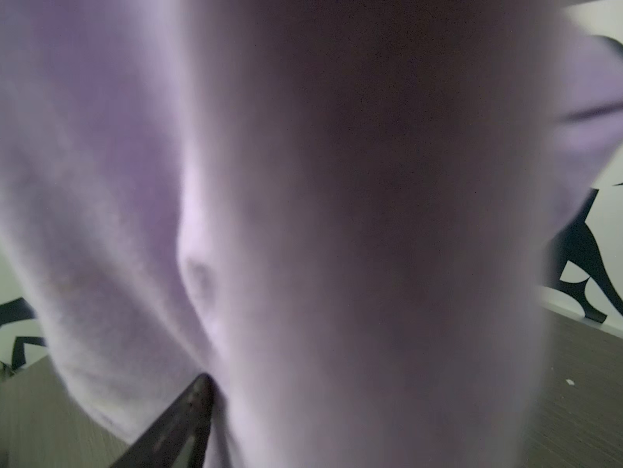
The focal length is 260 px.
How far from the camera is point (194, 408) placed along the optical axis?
0.246 feet

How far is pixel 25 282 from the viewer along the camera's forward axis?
0.215 feet

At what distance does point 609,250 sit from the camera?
1.172 feet

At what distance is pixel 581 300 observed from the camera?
1.325 feet

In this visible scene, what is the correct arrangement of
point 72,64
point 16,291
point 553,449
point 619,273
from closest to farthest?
point 72,64, point 553,449, point 619,273, point 16,291

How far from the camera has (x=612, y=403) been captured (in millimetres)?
301

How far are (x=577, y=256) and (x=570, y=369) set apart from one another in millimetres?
154

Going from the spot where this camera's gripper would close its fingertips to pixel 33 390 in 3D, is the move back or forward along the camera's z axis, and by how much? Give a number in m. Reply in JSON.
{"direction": "forward", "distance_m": 0.367}

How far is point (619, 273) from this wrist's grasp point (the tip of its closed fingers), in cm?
50.5

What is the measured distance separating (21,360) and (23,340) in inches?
1.68

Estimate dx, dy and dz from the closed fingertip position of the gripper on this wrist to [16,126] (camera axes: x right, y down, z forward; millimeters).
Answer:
(-58, -71, -41)

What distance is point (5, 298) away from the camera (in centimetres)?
51.6

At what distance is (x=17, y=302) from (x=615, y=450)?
95.2 centimetres

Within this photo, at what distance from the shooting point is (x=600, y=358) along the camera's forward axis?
1.116ft

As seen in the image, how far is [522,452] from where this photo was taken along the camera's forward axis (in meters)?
0.282

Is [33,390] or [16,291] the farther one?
[16,291]

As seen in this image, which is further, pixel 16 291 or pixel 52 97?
pixel 16 291

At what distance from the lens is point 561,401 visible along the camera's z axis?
1.022 ft

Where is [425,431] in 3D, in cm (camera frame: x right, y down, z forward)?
(3.4, 5.5, 7.6)

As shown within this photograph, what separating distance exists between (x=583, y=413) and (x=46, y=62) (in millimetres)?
498

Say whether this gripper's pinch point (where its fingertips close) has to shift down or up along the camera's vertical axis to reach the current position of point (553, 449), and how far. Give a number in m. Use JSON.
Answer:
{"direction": "down", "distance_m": 0.168}

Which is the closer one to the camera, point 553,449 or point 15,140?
point 15,140

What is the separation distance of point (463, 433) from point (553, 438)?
361mm

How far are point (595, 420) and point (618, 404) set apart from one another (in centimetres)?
3.8

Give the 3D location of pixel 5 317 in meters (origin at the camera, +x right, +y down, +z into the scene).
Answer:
(-0.609, 0.156, 0.522)

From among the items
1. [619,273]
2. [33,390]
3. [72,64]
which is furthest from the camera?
[33,390]

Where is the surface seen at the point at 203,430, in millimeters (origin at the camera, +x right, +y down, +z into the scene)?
(-32, 55, 78)
